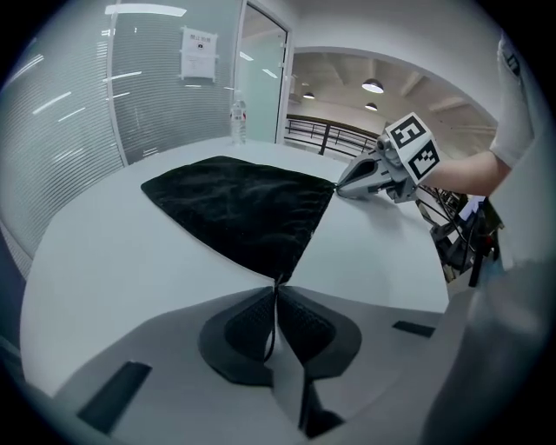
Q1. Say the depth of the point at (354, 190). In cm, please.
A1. The point at (354, 190) has a depth from the camera of 21.8 centimeters.

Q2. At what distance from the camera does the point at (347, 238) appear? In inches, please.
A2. The camera sees the point at (347, 238) at a depth of 6.4 inches.

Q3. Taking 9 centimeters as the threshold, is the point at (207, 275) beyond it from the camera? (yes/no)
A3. yes

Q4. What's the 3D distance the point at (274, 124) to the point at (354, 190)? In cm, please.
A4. distance from the point at (274, 124) to the point at (354, 190) is roughly 220.8 centimeters

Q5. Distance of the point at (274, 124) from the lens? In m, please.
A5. In camera coordinates, the point at (274, 124) has a depth of 1.817 meters.

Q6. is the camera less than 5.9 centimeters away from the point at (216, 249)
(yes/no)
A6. no

